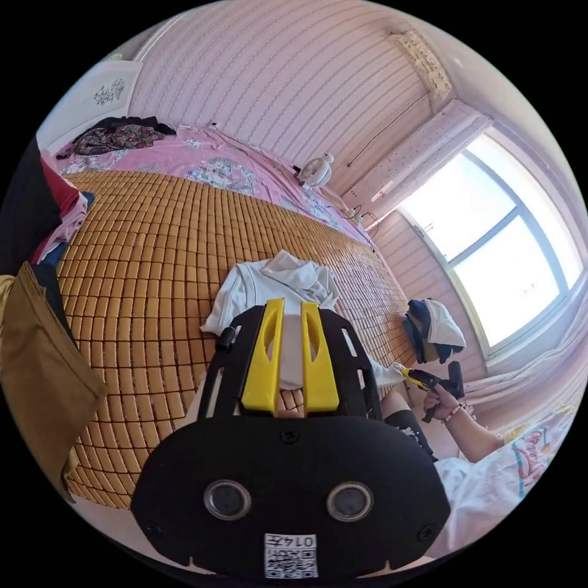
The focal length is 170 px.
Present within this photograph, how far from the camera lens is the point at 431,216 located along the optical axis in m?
1.496

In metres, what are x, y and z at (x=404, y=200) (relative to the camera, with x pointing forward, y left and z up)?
(1.519, -1.209, 1.118)

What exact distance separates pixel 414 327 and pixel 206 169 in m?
1.280

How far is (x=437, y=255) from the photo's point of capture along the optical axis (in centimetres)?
140.5

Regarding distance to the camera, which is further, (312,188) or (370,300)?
(312,188)

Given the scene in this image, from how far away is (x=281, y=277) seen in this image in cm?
43.4

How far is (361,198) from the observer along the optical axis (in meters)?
1.857

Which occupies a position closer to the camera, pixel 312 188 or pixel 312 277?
pixel 312 277

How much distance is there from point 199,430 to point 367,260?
3.658 feet

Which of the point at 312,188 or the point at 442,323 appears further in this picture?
the point at 312,188

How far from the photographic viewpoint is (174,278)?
0.948 feet

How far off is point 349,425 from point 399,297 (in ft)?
3.949

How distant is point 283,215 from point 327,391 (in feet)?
2.405

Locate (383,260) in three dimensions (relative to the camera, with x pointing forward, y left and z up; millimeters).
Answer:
(1267, -694, 320)

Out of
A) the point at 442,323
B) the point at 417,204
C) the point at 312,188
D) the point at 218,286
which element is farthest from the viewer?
the point at 417,204

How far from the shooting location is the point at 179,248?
0.322 meters

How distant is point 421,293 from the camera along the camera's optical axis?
1.507 meters

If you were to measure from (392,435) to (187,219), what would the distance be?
1.737ft

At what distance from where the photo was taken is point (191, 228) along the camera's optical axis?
0.368 m

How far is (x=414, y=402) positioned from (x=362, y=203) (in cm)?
243.3

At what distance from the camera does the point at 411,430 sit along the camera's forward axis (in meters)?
0.361

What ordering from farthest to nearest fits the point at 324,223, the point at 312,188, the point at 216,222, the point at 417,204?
the point at 417,204 → the point at 312,188 → the point at 324,223 → the point at 216,222

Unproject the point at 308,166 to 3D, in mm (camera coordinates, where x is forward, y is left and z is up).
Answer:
(1040, -85, 983)
